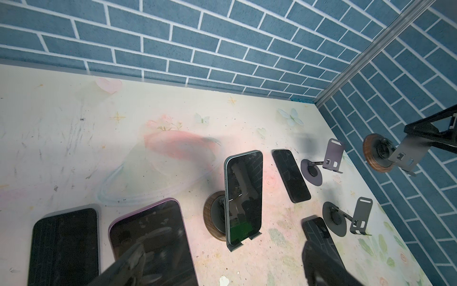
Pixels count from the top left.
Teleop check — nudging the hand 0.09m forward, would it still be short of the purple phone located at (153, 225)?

No.

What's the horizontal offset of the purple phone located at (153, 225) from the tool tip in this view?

My estimate is 7.3cm left.

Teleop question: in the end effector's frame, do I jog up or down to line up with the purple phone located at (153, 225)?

Go down.

